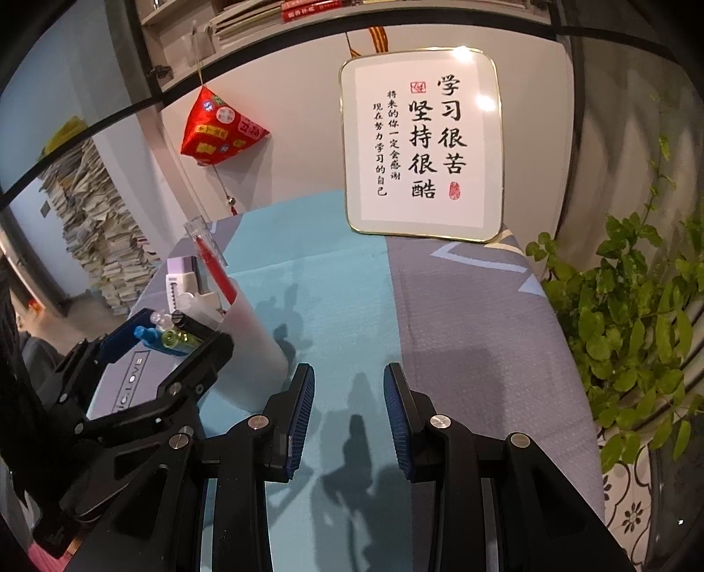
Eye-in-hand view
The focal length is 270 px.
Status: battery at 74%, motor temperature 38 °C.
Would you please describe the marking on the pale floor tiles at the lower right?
Dark floral pattern

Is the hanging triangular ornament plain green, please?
No, it is red with colourful patches on it.

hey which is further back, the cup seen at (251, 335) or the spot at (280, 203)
the spot at (280, 203)

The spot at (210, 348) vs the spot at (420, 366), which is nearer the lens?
the spot at (210, 348)

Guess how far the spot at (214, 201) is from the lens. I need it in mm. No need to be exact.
677 millimetres

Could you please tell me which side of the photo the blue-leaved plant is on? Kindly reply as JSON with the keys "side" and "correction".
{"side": "right", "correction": "The plant's leaves are green, not blue."}

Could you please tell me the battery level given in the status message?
74%

